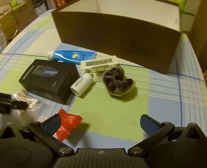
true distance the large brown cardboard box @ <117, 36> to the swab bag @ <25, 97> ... 9.8 inches
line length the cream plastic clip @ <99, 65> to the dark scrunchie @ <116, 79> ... 2.2 inches
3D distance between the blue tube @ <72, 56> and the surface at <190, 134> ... 12.2 inches
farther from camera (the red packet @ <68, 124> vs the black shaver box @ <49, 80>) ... The black shaver box
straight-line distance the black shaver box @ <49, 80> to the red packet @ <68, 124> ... 4.1 inches
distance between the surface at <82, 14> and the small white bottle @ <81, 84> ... 6.5 inches
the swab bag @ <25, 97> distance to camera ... 9.0 inches
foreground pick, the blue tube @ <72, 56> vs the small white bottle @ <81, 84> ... The small white bottle
